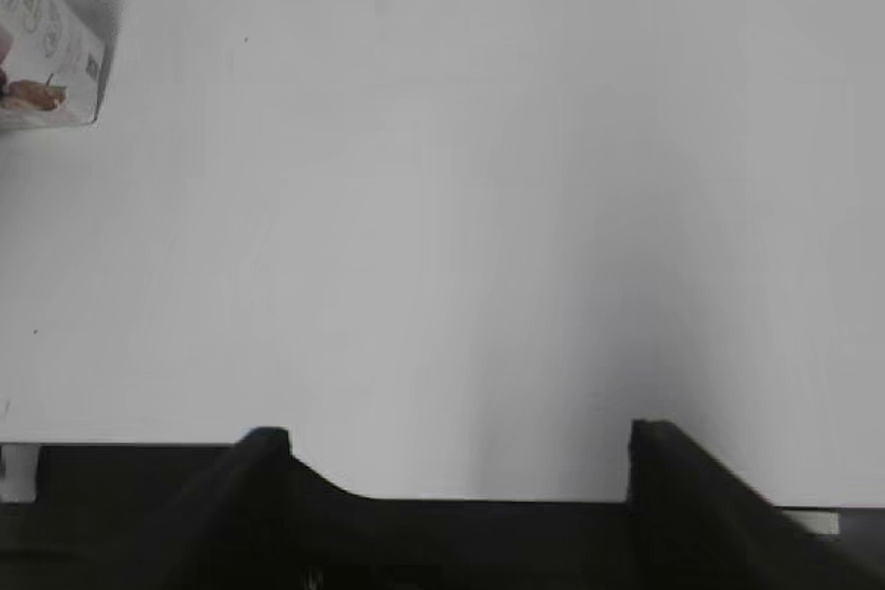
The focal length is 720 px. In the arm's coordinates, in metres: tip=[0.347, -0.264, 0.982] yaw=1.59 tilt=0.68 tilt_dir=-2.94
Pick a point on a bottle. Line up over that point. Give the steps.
Bottle: at (38, 66)
Spot straight below the gripper: (520, 490)
Error right in the picture ≈ -0.212 m
Error up in the picture ≈ 0.193 m
Picture right, in the arm's axes = (cos(yaw), sin(yaw)) = (cos(1.59), sin(1.59)) = (-0.019, 1.000)
Picture up, in the arm's axes = (-sin(yaw), cos(yaw)) = (-1.000, -0.019)
Move = error right × picture right + error up × picture up = -0.212 × (-0.019, 1.000) + 0.193 × (-1.000, -0.019) = (-0.189, -0.216) m
Target = tip + move = (0.347, -0.264) + (-0.189, -0.216) = (0.158, -0.480) m
Length of the move = √((-0.189)² + (-0.216)²) = 0.287 m
Lined up before the move (within 0.02 m)? 0.287 ≥ 0.02, so no
